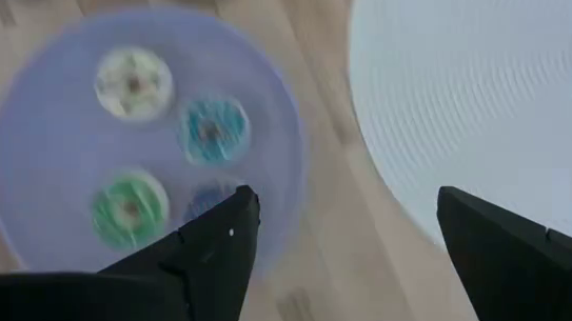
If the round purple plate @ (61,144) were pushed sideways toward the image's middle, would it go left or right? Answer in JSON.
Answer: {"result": "right"}
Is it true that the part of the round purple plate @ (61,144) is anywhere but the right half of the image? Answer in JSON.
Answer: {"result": "yes"}
